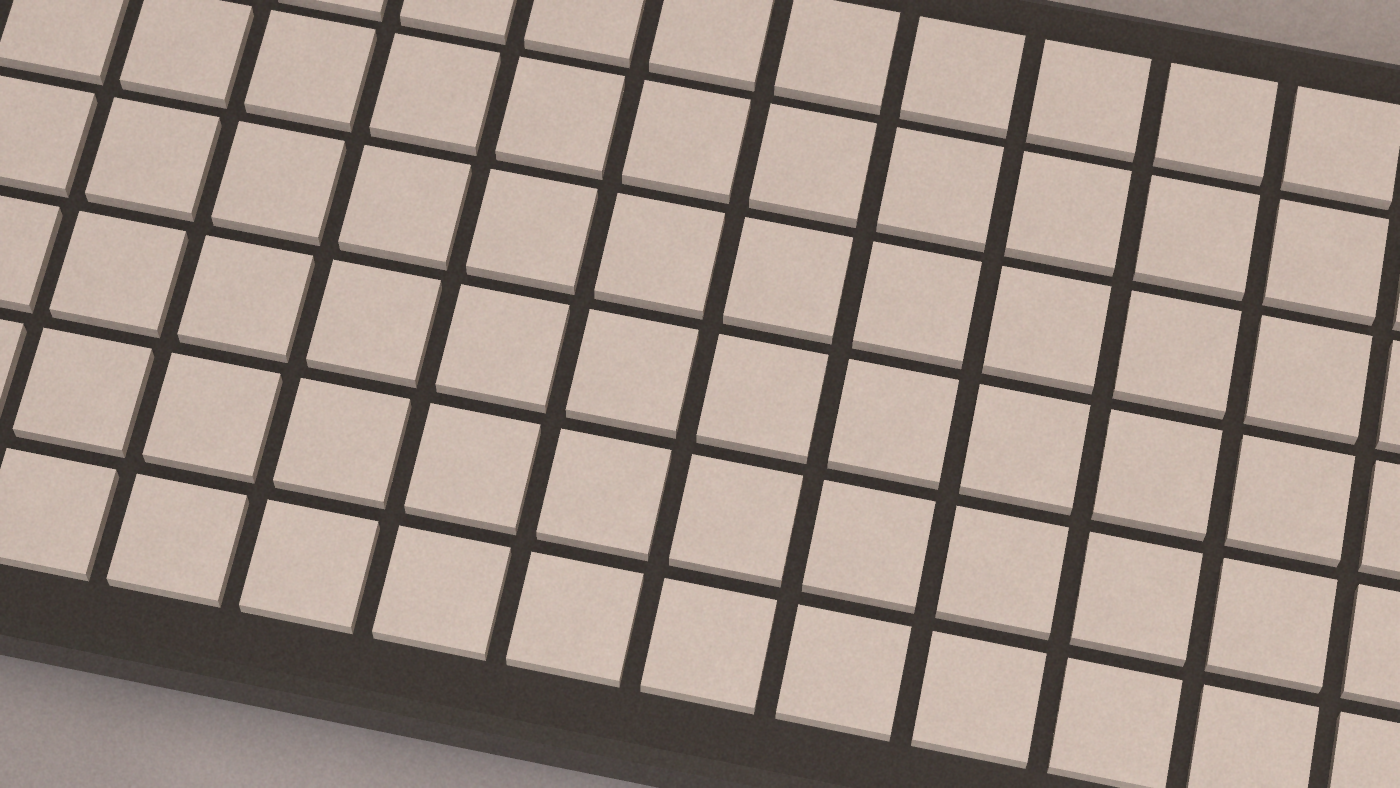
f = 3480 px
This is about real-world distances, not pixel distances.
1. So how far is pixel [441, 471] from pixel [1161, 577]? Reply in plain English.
Roughly 10.2 centimetres.
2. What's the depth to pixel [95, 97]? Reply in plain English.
Approximately 51.4 centimetres.
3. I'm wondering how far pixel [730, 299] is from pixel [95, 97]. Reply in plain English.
About 9.9 centimetres apart.
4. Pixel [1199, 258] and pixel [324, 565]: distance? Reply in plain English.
Roughly 13.4 centimetres in a straight line.
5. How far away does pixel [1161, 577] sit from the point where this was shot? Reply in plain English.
Somewhere near 48.5 centimetres.
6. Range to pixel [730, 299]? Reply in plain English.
Looks like 50.1 centimetres.
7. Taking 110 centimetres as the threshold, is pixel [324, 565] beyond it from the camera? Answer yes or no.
no
